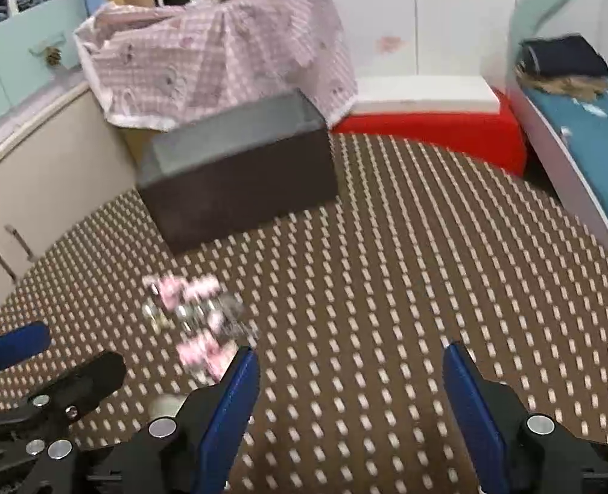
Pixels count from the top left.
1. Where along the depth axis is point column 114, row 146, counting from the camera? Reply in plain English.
Maybe 96.3 cm.
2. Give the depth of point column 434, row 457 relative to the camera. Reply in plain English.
14.2 cm or so.
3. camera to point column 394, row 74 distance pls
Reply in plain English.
140.0 cm from the camera.
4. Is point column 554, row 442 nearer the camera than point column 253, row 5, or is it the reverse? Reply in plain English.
Should be point column 554, row 442.
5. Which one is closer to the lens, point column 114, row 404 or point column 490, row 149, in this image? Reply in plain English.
point column 114, row 404
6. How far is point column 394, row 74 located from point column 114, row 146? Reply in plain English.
It's about 109.8 cm.
